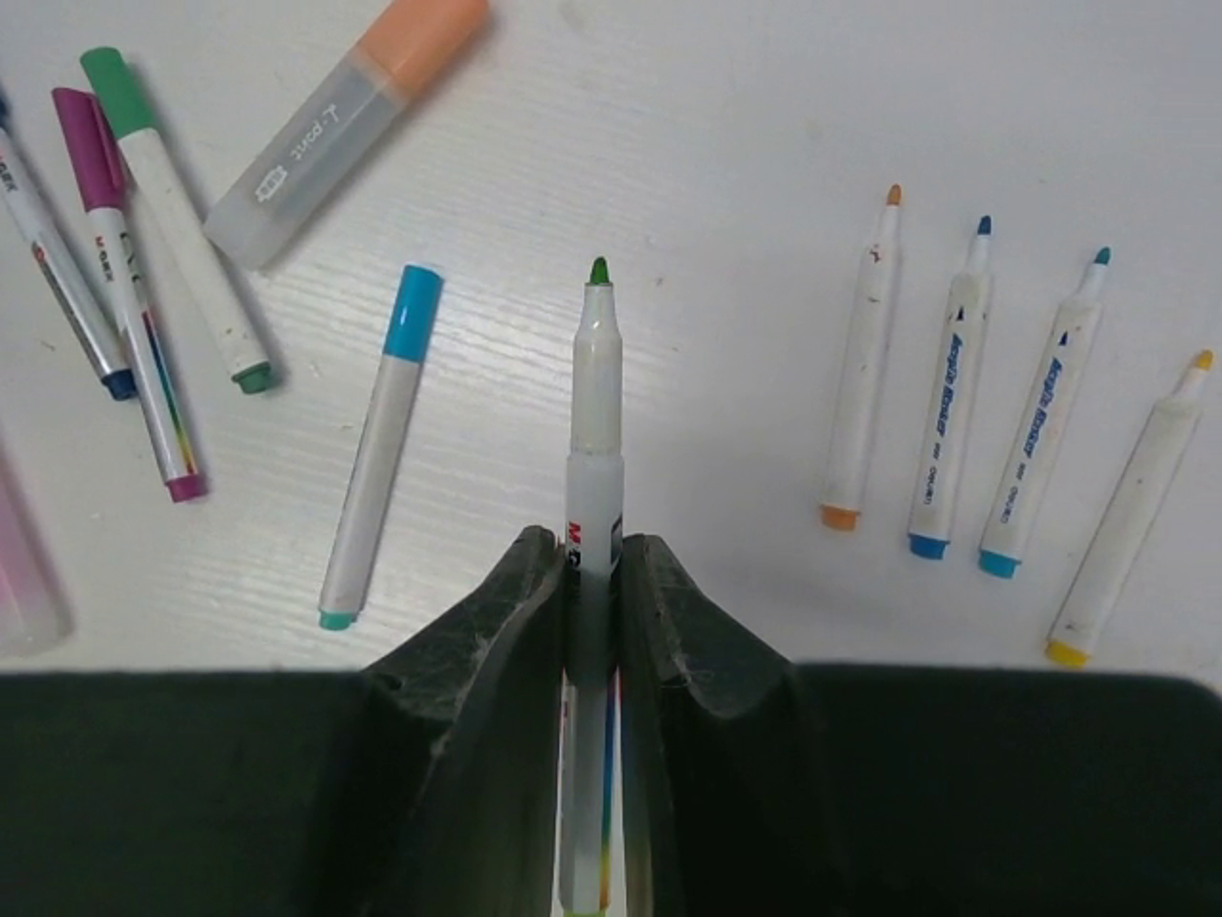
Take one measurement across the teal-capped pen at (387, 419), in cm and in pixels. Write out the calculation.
Actual size: about 12.4 cm
Edges: (335, 629), (425, 268)
Apparent size = sqrt((425 - 335)^2 + (629 - 268)^2) = 372 px
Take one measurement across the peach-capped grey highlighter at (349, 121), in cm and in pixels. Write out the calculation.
Actual size: about 2.4 cm
Edges: (315, 91), (375, 144)
Apparent size = sqrt((375 - 315)^2 + (144 - 91)^2) = 80 px
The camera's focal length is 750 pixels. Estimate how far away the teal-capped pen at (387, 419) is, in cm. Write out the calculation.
Depth = focal length * actual size / apparent size = 750 * 12.4 / 372 = 25.0 cm
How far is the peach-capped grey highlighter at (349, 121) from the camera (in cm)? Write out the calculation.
Depth = focal length * actual size / apparent size = 750 * 2.4 / 80 = 22.5 cm
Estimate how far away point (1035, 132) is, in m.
0.244
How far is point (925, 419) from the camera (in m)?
0.245
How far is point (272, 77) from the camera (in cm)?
25.0
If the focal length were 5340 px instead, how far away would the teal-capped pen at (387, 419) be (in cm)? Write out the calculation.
Depth = focal length * actual size / apparent size = 5340 * 12.4 / 372 = 178.0 cm
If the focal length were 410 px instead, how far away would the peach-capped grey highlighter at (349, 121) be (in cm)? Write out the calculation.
Depth = focal length * actual size / apparent size = 410 * 2.4 / 80 = 12.3 cm
